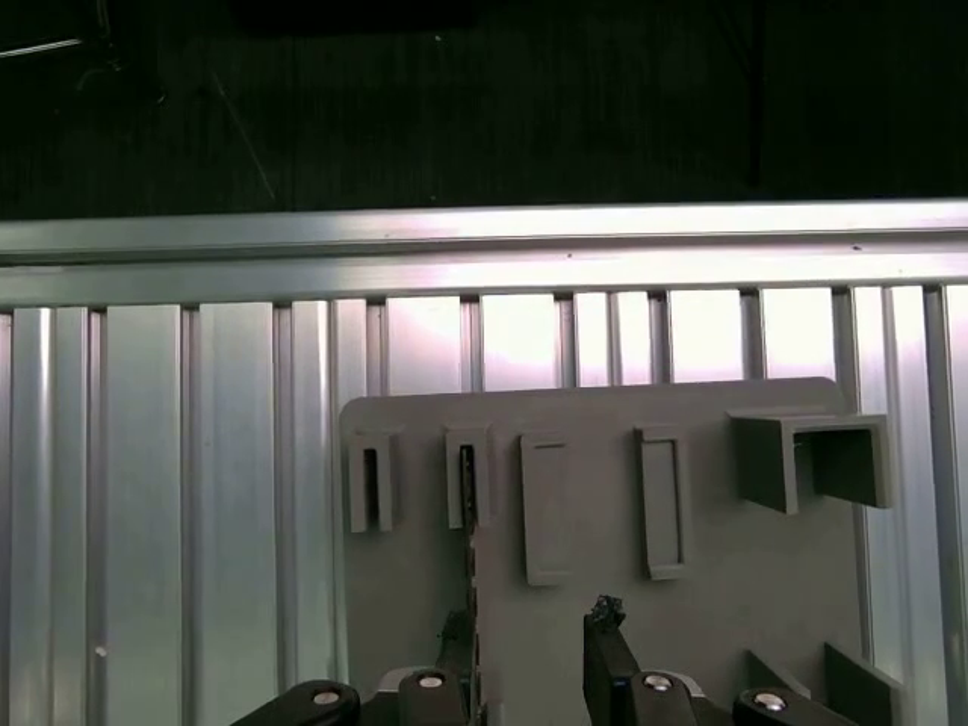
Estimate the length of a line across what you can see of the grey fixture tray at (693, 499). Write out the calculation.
Real size ≈ 20.7 cm
Opposite edges: (347, 567), (854, 544)
Apparent size = √((854 − 347)² + (567 − 544)²) = 508 px
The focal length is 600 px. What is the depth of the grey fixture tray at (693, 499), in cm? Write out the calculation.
Distance = focal length × real size ÷ apparent size = 600 × 20.7 ÷ 508 = 24.4 cm
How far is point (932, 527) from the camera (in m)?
0.249
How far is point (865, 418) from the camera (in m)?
0.209
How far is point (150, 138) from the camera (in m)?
1.008
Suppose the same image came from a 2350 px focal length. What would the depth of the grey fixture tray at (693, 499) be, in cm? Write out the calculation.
Distance = focal length × real size ÷ apparent size = 2350 × 20.7 ÷ 508 = 95.8 cm
